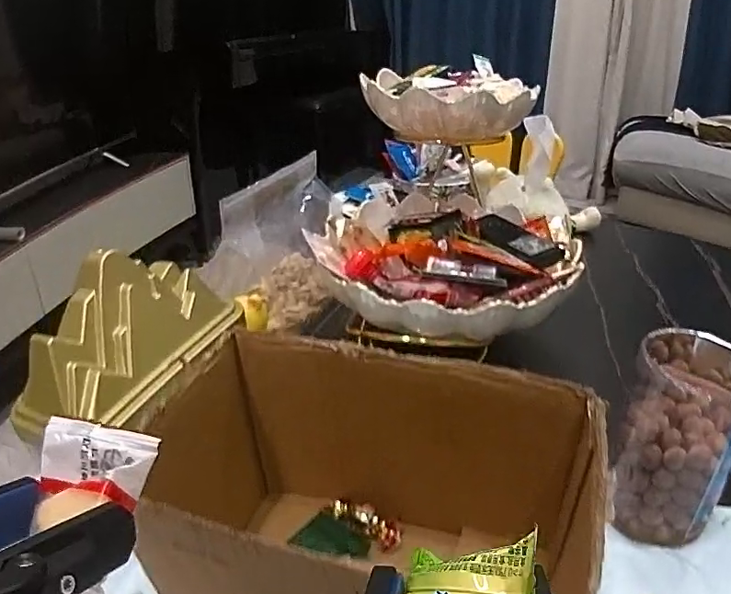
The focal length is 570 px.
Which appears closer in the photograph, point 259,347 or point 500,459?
point 500,459

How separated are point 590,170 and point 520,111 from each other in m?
2.058

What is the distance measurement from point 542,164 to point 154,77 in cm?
145.7

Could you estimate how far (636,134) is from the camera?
1.813m

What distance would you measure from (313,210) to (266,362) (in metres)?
0.372

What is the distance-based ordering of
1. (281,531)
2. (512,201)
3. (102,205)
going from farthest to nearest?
1. (102,205)
2. (512,201)
3. (281,531)

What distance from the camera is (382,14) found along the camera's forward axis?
258.5cm

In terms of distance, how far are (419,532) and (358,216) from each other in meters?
0.401

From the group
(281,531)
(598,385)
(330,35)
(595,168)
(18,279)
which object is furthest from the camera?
(595,168)

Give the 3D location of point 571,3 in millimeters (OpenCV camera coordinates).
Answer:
(821, -1354, 2164)

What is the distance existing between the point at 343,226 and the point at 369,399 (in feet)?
1.006

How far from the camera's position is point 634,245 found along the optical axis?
2.975ft

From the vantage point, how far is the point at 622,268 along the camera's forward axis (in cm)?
82.0

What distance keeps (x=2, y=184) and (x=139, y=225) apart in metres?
0.466

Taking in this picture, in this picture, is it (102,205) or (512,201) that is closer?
(512,201)

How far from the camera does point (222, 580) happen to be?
246 mm

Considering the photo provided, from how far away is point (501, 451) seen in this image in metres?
0.334

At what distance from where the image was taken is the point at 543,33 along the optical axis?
2275mm

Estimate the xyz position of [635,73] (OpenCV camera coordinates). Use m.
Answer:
(1.149, -1.085, 2.240)

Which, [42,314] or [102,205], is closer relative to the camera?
[42,314]

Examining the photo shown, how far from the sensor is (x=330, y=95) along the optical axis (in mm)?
2142

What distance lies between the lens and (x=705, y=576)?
12.80 inches

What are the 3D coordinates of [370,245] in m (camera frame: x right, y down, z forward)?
(0.004, -0.054, 0.596)
